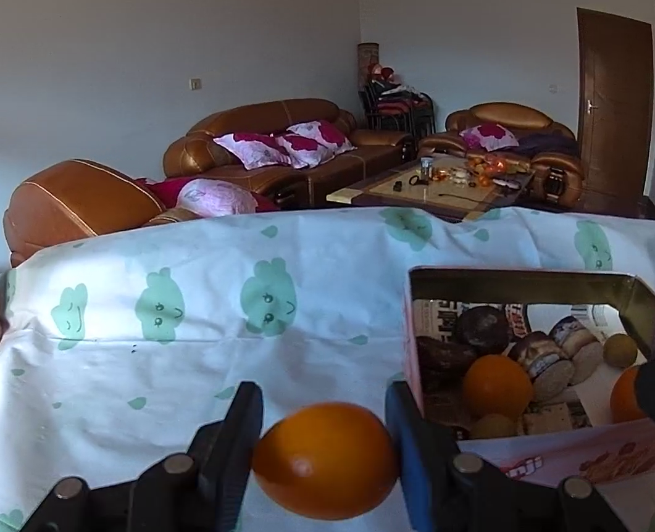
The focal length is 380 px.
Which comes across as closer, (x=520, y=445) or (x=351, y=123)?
(x=520, y=445)

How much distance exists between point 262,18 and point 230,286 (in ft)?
11.401

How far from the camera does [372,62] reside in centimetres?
417.2

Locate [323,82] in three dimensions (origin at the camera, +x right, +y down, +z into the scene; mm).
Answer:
(-41, -1974, 3715)

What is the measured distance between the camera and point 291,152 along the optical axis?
254.4cm

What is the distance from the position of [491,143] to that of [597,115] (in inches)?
61.82

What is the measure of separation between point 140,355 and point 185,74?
2.803 metres

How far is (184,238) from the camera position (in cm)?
30.6

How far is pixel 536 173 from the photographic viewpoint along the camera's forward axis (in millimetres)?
2833

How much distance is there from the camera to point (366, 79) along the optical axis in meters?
3.991

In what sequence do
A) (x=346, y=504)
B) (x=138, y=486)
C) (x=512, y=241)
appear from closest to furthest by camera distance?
(x=138, y=486) < (x=346, y=504) < (x=512, y=241)

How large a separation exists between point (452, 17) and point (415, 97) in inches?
45.33

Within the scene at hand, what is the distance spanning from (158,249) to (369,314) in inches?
7.21

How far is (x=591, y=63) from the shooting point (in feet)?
9.565

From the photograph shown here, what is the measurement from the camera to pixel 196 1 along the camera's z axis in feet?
7.526

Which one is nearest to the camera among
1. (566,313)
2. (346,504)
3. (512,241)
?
(346,504)

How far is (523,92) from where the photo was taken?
11.362ft

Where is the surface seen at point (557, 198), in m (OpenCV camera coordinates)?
(1.991, -0.624, 2.807)

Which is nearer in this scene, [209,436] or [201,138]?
[209,436]

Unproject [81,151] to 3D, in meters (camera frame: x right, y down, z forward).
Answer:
(-1.526, -0.752, 1.928)

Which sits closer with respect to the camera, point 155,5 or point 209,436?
point 209,436

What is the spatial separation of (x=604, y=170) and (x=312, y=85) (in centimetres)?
333.4

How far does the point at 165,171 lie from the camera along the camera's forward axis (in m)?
2.457
